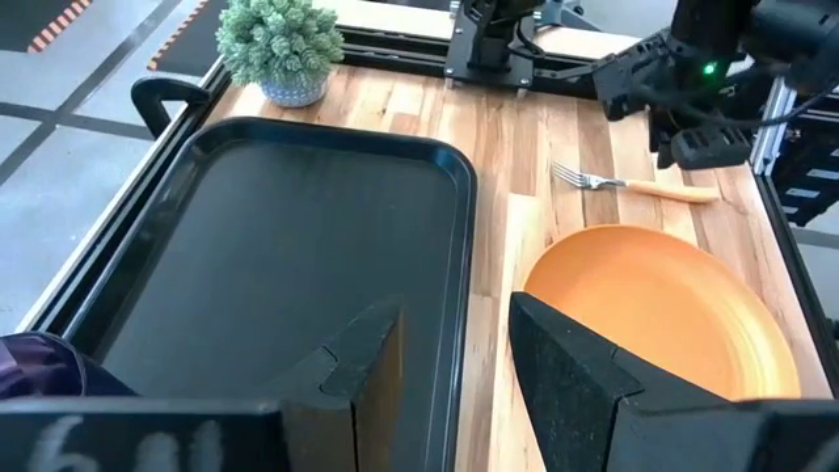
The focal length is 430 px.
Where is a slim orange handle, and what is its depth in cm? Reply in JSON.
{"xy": [677, 192], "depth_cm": 52.9}
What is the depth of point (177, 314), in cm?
41.8
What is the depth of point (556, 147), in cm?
57.7
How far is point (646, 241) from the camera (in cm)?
46.4
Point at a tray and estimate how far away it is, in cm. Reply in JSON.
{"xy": [304, 222], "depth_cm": 48.7}
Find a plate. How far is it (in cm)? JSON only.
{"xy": [622, 275], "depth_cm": 46.4}
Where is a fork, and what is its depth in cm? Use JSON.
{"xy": [584, 181], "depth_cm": 54.3}
